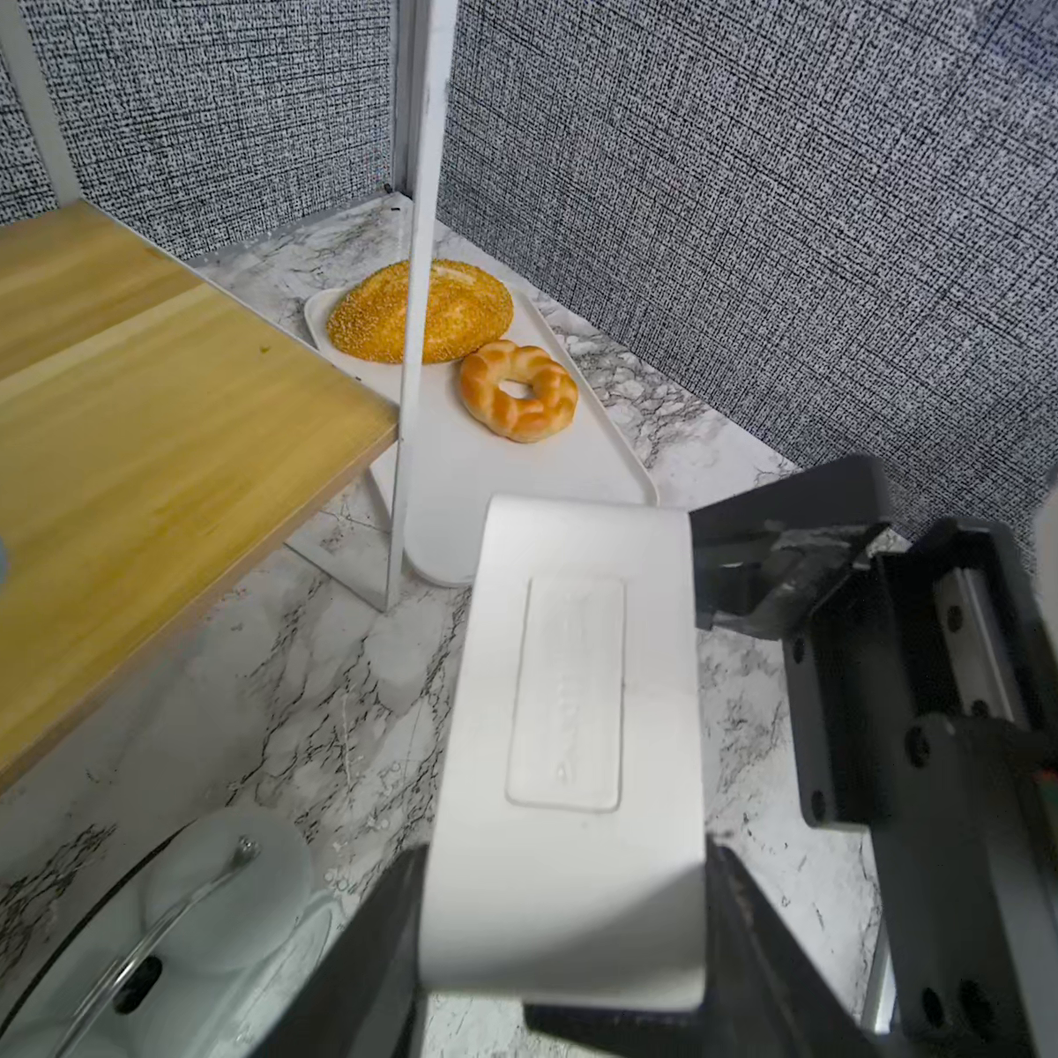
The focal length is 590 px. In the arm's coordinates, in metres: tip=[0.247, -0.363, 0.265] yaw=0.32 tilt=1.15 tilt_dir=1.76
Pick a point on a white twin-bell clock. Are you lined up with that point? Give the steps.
White twin-bell clock: pixel (200, 917)
Where the gripper would land if it went straight down: (555, 873)
Gap right in the picture ≈ -0.077 m
Gap up in the picture ≈ 0.007 m, ignoring height (the point only appears below the landing spot because of the viewpoint)
Picture right, in the arm's axes = (cos(yaw), sin(yaw)) = (cos(0.32), sin(0.32)) = (0.949, 0.315)
Picture up, in the arm's axes = (-sin(yaw), cos(yaw)) = (-0.315, 0.949)
Move = gap right × picture right + gap up × picture up = -0.077 × (0.949, 0.315) + 0.007 × (-0.315, 0.949) = (-0.075, -0.018) m
Target = tip + move = (0.247, -0.363) + (-0.075, -0.018) = (0.172, -0.381) m
Length of the move = √((-0.075)² + (-0.018)²) = 0.077 m
Lined up (within 0.02 m)? 0.077 ≥ 0.02, so no
